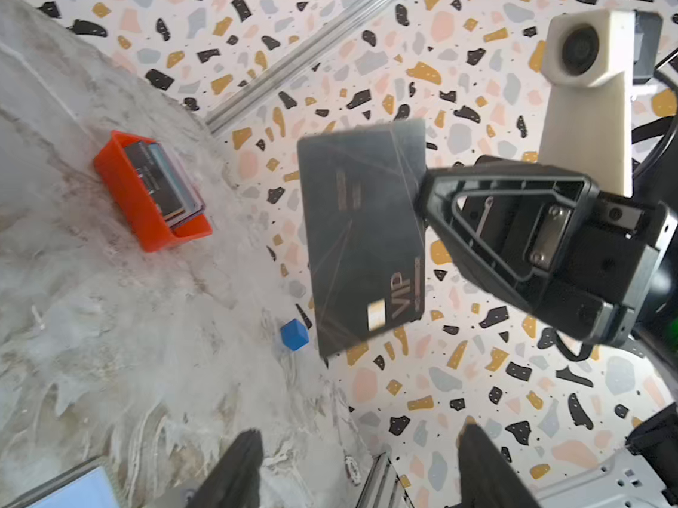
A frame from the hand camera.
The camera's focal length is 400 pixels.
Question: The orange tray seen at (x=157, y=234) stays where it is. Does the dark vip card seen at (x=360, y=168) need to be moved left or right to reach it? Return JSON.
Answer: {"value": "left"}

Question: The blue cube seen at (x=292, y=332) is the target. Which way does the orange tray seen at (x=157, y=234) have to move in the image to reach it, right or left? Return JSON.
Answer: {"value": "right"}

Question: Along the camera's depth axis, is the dark vip card farther or closer than the orange tray seen at (x=157, y=234)? Return JSON.
Answer: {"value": "closer"}

Question: Imagine the robot picked up the blue cube seen at (x=292, y=332) and placed it at the dark vip card. Would it have moved the object closer to the camera or farther from the camera? Return JSON.
Answer: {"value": "closer"}

Question: Which way does the dark vip card have to go in the picture to reach the blue cube seen at (x=292, y=332)? Up or down? Return JSON.
Answer: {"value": "down"}

Question: On the screen, to get to the blue cube seen at (x=292, y=332), which vertical direction does the orange tray seen at (x=157, y=234) need to take? Return JSON.
Answer: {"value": "down"}

